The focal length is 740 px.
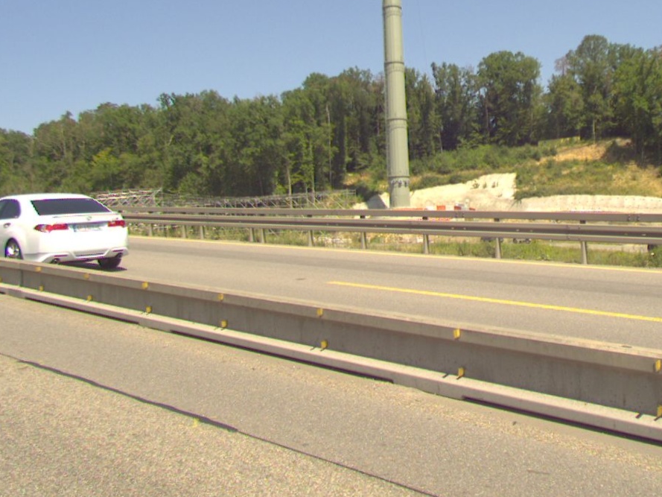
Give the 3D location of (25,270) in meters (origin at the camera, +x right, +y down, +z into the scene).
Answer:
(-4.15, 0.27, 11.10)

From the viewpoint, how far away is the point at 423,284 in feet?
36.5

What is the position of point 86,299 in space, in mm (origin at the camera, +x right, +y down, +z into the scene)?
(-2909, 566, 9637)

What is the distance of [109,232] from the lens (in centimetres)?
1282

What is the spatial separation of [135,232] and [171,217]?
10.6 metres

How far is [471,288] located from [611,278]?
2.28 m

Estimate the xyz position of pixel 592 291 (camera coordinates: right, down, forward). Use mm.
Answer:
(3462, 573, 9528)

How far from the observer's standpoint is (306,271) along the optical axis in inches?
532

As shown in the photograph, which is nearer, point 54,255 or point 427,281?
point 427,281

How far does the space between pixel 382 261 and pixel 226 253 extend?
4.62 meters

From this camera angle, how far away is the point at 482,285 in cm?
1085

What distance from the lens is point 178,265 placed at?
15.3 meters

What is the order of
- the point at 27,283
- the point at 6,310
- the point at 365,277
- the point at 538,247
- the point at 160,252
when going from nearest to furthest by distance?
the point at 6,310 < the point at 27,283 < the point at 365,277 < the point at 160,252 < the point at 538,247

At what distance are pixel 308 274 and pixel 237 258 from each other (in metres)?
3.93

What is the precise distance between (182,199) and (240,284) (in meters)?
13.6

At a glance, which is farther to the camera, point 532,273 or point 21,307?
point 532,273

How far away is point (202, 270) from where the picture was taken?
562 inches

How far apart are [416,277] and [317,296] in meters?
2.29

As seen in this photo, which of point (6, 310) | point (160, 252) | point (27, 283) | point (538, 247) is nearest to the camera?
point (6, 310)

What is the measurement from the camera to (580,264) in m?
13.4

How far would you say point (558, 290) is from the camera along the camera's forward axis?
9.91 metres

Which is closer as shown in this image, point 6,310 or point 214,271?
point 6,310

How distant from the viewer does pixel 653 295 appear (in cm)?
912
